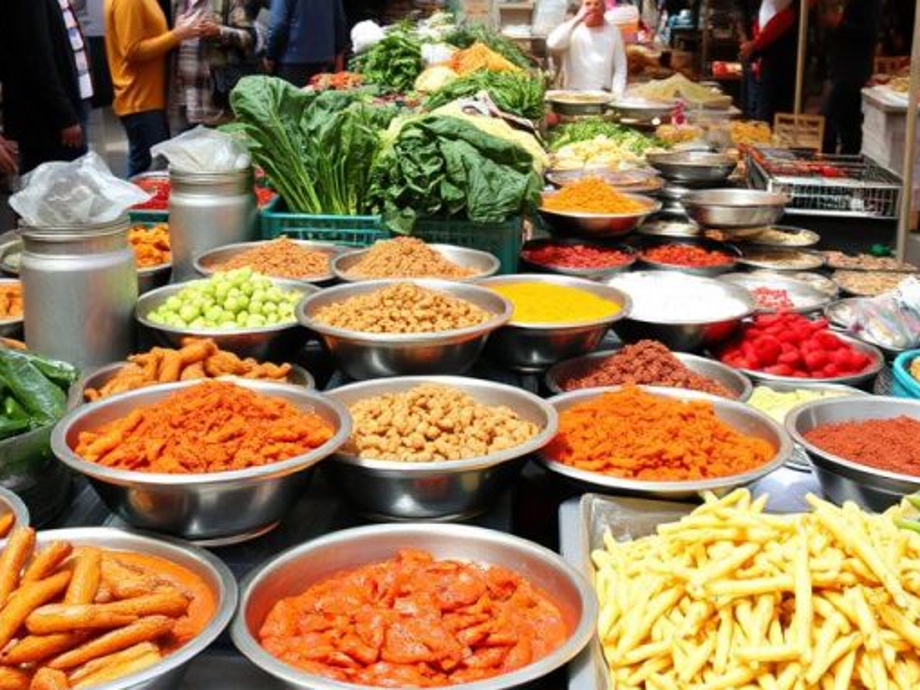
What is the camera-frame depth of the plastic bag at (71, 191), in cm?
310.4
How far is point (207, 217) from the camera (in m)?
3.875
